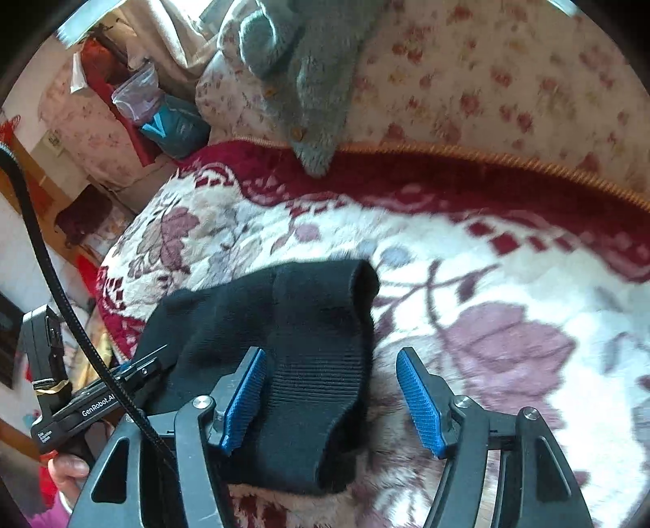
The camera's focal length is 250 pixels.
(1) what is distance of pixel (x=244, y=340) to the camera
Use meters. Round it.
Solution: 0.14 m
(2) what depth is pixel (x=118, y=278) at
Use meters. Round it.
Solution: 0.37 m
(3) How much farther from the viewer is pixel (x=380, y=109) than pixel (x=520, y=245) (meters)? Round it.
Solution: 0.11 m
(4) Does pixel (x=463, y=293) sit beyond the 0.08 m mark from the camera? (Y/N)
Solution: Y
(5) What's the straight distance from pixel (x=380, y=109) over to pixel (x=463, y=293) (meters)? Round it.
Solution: 0.27 m
